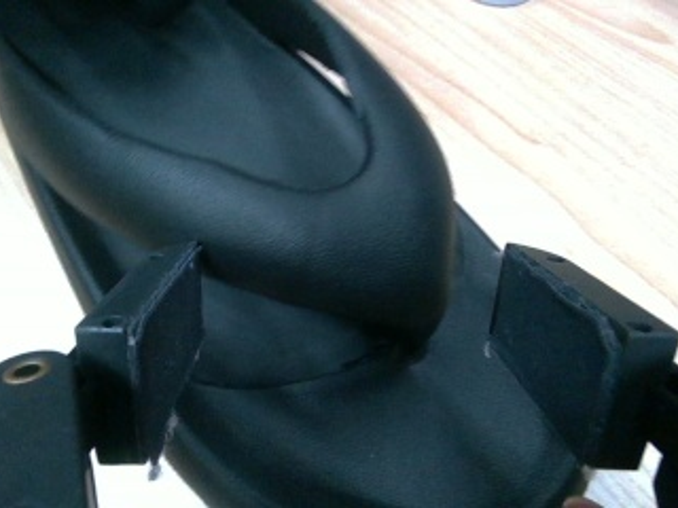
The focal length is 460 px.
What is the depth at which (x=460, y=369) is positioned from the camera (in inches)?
5.24

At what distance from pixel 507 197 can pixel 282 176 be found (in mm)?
84

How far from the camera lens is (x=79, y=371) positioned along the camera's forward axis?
2.50 inches

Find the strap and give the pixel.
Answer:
(278,180)

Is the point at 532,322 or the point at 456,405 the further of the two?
the point at 456,405

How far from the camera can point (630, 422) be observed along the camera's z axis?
0.07 meters

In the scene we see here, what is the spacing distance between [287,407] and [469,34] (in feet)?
0.59

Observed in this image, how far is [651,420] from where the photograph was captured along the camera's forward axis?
0.07 m

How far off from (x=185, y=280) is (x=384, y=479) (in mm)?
65

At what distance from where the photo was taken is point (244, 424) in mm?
113

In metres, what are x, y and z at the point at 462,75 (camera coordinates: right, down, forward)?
(0.052, -0.076, 0.201)

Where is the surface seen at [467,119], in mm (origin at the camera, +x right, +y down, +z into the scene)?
(51, -54, 191)

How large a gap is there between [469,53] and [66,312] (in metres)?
0.19

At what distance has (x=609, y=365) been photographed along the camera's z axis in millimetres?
72

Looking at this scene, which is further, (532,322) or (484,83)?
(484,83)

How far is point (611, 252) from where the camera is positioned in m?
0.17

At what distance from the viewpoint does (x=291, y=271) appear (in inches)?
3.99

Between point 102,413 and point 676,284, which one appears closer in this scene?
point 102,413
